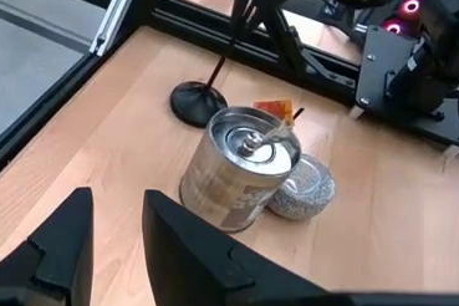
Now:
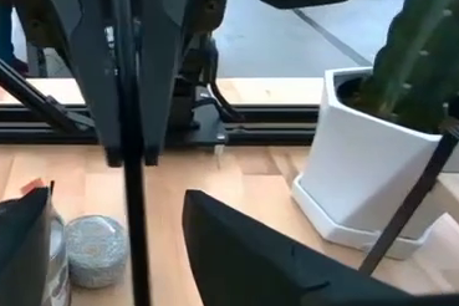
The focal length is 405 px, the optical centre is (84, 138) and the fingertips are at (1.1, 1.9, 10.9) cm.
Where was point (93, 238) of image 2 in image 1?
[302, 174]
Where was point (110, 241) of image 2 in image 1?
[318, 184]
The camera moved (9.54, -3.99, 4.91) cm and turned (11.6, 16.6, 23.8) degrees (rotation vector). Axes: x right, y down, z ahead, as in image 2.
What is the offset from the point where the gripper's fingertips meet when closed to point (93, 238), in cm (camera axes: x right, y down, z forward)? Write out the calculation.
Same point in image 1: (302, 174)
Lens distortion: small
With the camera's turn undone = (302, 174) rotated by (-11.6, -16.6, -23.8) degrees = (185, 187)
Shift in x = 185 - 93 = 92 px
Pixels from centre = 185 - 84 = 101 px
Depth = (focal length * move right - pixels from centre * move ahead) / shift = (405 * 9.54 - 101 * 4.91) / 92 = (3863.7 - 495.91) / 92 = 3367.79 / 92 = 36.6 cm
Right of the camera = (x - centre x) * depth / focal length = (93 - 84) * 36.6 / 405 = 0.8 cm
Down from the camera = (y - centre y) * depth / focal length = (238 - 138) * 36.6 / 405 = 9.0 cm
Offset = (right, down, depth) - fingertips = (0.8, 9.0, 36.6) - (1.1, 1.9, 10.9) = (-0.3, 7.1, 25.7) cm
Would the fingertips close on that exact spot? no
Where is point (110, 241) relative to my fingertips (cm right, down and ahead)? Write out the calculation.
Same point in image 1: (318, 184)
Lens distortion: small
With the camera's turn undone = (318, 184) rotated by (-11.6, -16.6, -23.8) degrees = (201, 190)
Shift in x = 201 - 110 = 91 px
Pixels from centre = 201 - 84 = 117 px
Depth = (focal length * move right - pixels from centre * move ahead) / shift = (405 * 9.54 - 117 * 4.91) / 91 = (3863.7 - 574.47) / 91 = 3289.23 / 91 = 36.1 cm
Right of the camera = (x - centre x) * depth / focal length = (110 - 84) * 36.1 / 405 = 2.3 cm
Down from the camera = (y - centre y) * depth / focal length = (241 - 138) * 36.1 / 405 = 9.2 cm
Offset = (right, down, depth) - fingertips = (2.3, 9.2, 36.1) - (1.1, 1.9, 10.9) = (1.2, 7.3, 25.2) cm
Would the fingertips close on that exact spot? no
